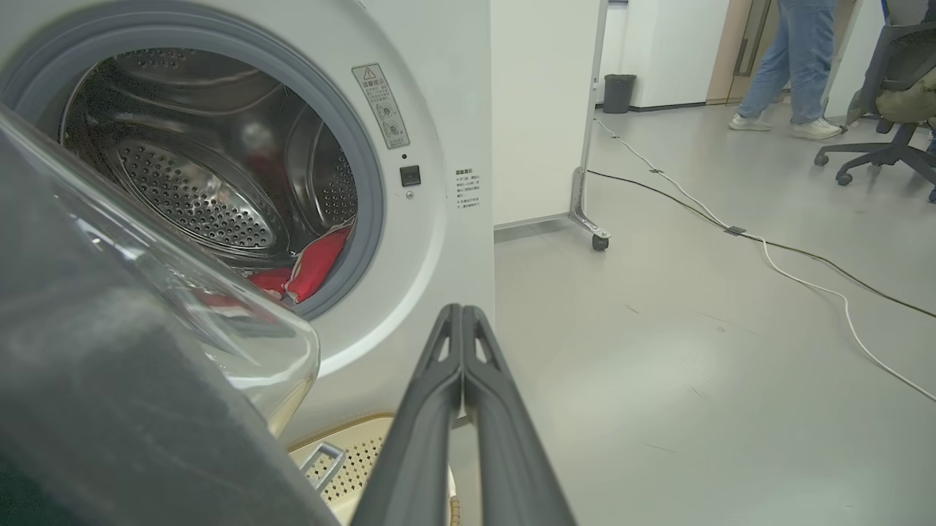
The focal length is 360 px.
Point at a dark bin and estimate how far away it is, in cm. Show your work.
Location: (620, 90)
Edges: (618, 113), (620, 74)
Size in the image = √((620 − 618)² + (113 − 74)²) = 39 px
Actual size ≈ 29.5 cm
Distance from the camera = focal length × actual size ÷ size in the image = 360 × 29.5 ÷ 39 = 272.3 cm
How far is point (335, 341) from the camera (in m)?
0.451
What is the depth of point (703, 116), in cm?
293.6
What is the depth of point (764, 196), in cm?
146.7
